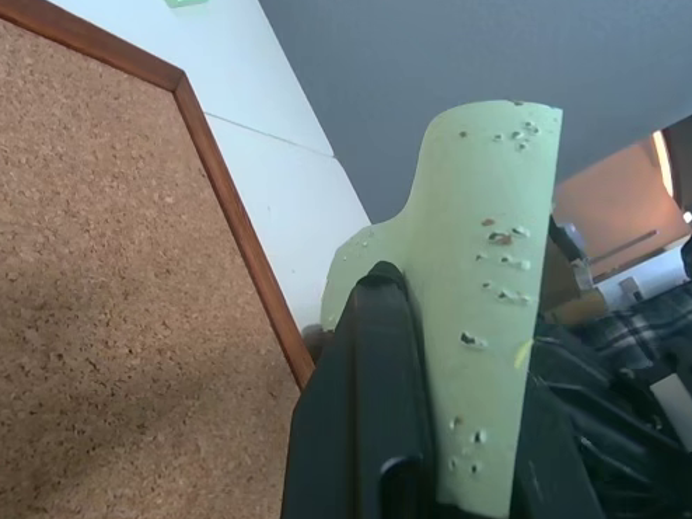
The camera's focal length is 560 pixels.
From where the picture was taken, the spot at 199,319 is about 202 mm away.
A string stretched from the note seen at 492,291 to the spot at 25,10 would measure 199 mm.
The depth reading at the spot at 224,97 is 362 mm.
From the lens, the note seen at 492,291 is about 69 mm away.
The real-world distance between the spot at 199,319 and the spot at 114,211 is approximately 48 mm.
